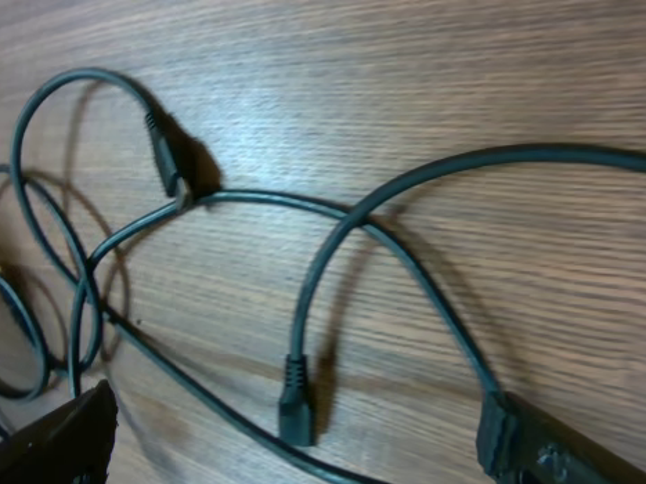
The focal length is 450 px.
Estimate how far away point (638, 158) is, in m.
0.13
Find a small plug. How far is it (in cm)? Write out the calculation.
Pixel: (295, 403)
Opposite edges: (296, 358), (296, 445)
Apparent span = 445 - 358 = 87 px
Actual span ≈ 3.7 cm
Distance from the camera = focal length * actual span / apparent span = 450 * 3.7 / 87 = 19.1 cm
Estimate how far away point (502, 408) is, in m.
0.09
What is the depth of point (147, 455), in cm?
24.5
